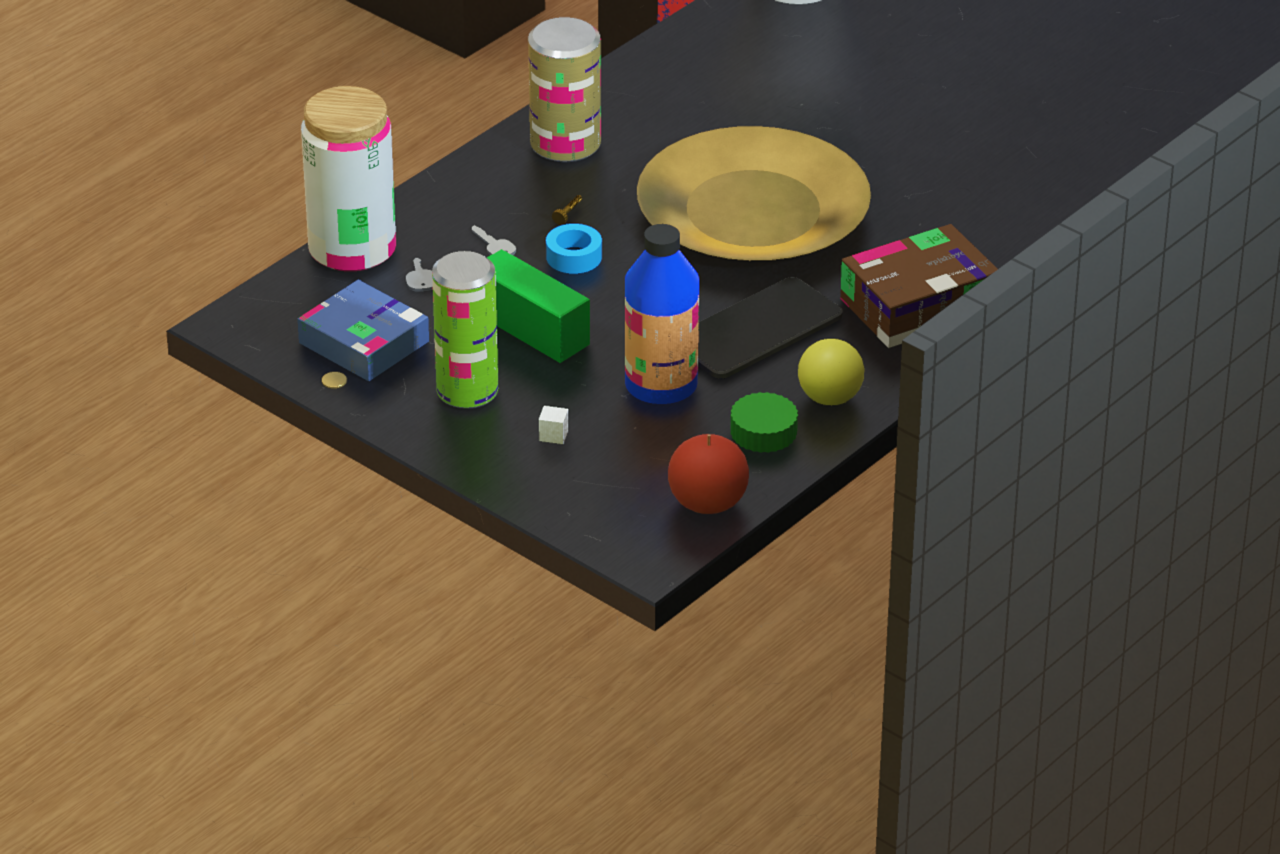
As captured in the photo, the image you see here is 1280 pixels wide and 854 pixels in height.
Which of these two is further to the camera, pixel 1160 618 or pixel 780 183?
pixel 780 183

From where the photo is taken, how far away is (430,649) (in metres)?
4.541

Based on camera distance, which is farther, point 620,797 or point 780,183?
point 620,797

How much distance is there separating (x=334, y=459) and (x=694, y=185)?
121.5 cm

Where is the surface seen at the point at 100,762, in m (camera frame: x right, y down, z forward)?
(-0.589, 0.367, 4.393)

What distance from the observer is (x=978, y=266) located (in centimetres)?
353.2

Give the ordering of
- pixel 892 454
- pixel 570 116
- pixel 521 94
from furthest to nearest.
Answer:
1. pixel 521 94
2. pixel 892 454
3. pixel 570 116

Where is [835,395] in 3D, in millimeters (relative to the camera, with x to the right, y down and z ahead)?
(166, -27, 3419)

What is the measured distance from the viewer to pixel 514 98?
213.45 inches

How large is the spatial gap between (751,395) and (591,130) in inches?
16.17

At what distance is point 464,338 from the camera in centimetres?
339.2

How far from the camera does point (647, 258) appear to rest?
338.3cm

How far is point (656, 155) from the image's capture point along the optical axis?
3707mm

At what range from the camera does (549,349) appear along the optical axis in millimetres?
3495

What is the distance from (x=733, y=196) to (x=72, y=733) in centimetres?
116.6

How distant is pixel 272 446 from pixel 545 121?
121.4cm

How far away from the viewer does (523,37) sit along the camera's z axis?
554.1 centimetres

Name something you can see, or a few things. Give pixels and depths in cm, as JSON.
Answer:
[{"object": "key", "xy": [494, 243], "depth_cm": 362.9}]
